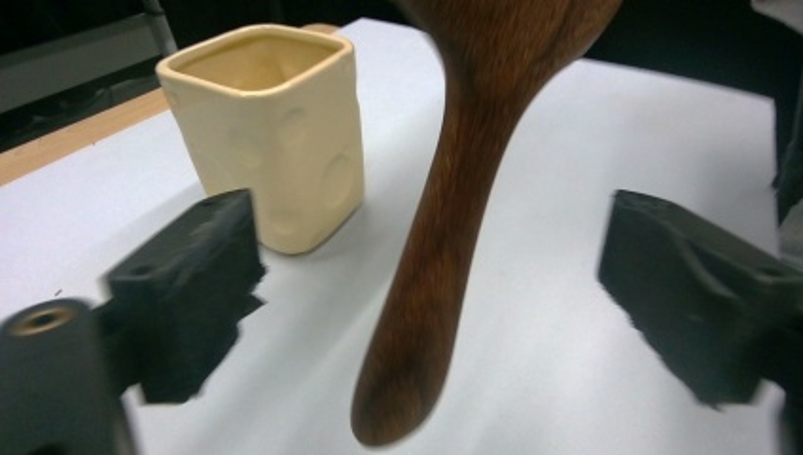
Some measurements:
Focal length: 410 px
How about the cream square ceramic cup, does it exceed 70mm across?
Yep.
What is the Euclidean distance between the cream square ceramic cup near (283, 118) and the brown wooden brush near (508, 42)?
133mm.
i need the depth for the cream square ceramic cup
189mm.
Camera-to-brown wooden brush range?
81mm.
